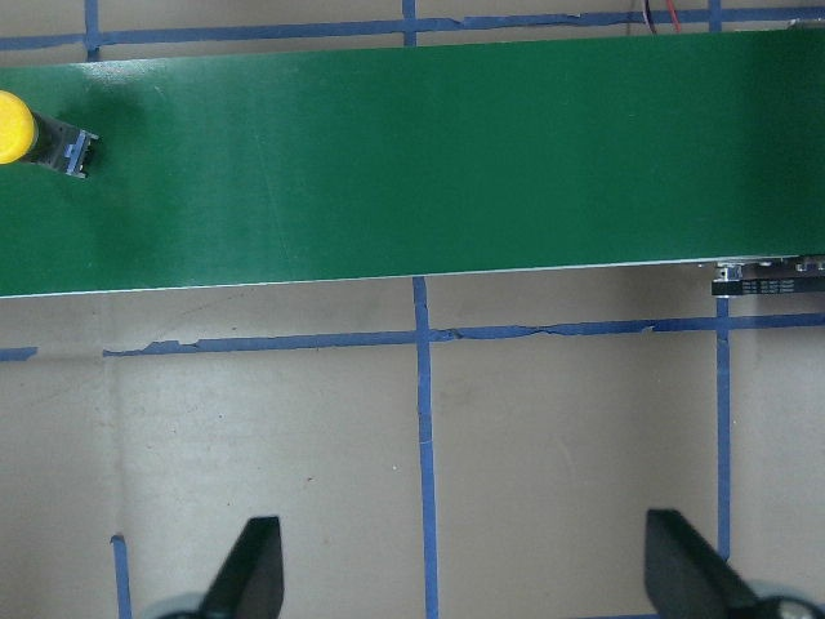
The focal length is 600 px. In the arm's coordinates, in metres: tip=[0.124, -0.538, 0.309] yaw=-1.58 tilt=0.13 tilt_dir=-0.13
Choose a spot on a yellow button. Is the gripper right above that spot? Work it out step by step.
Yellow button: at (18, 129)
Going straight down, the gripper lands at: (426, 387)
Offset right in the picture ≈ -0.228 m
Offset up in the picture ≈ 0.165 m
Picture right, in the arm's axes = (cos(yaw), sin(yaw)) = (cos(-1.58), sin(-1.58)) = (-0.009, -1.000)
Picture up, in the arm's axes = (-sin(yaw), cos(yaw)) = (1.000, -0.009)
Move = offset right · picture right + offset up · picture up = -0.228 · (-0.009, -1.000) + 0.165 · (1.000, -0.009) = (0.167, 0.227) m
New position = tip + move = (0.124, -0.538) + (0.167, 0.227) = (0.291, -0.311) m
Distance to move = √(0.167² + 0.227²) = 0.282 m
Lined up (within 0.02 m)? 0.282 ≥ 0.02, so no
